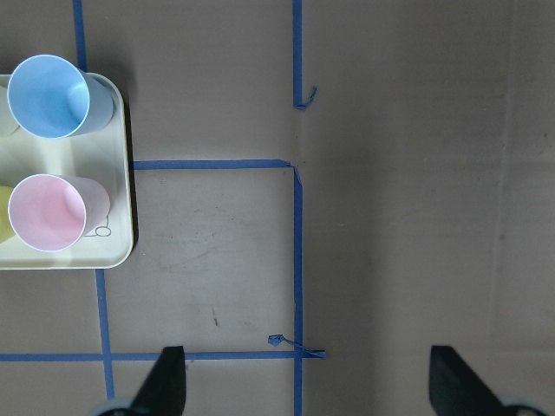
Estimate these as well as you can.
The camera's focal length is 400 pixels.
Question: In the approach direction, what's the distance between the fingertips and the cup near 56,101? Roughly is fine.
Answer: ~29 cm

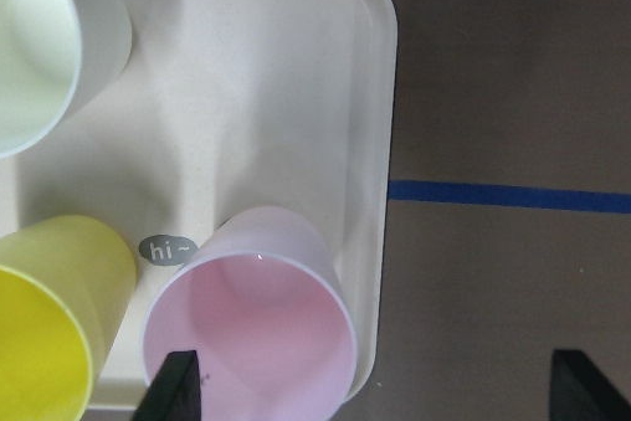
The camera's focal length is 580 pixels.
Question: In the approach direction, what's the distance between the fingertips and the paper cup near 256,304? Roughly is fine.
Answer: ~12 cm

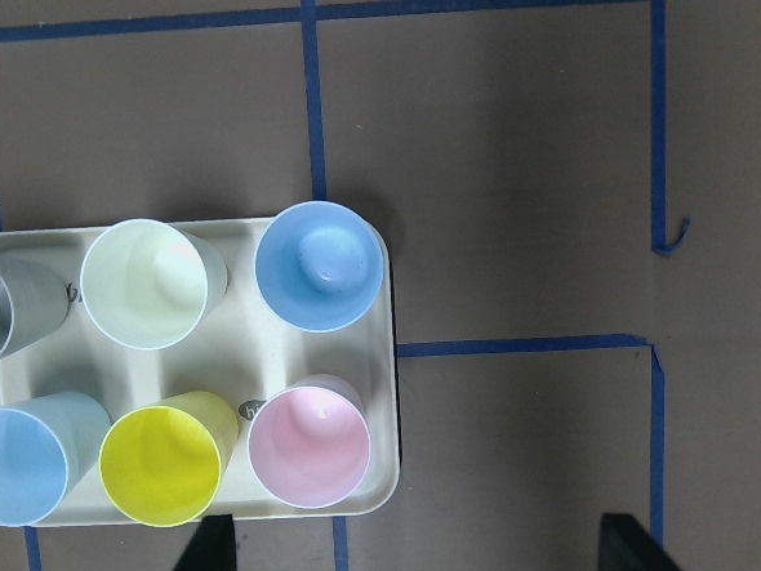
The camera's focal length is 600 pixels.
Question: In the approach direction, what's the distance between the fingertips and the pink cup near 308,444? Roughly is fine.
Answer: ~27 cm

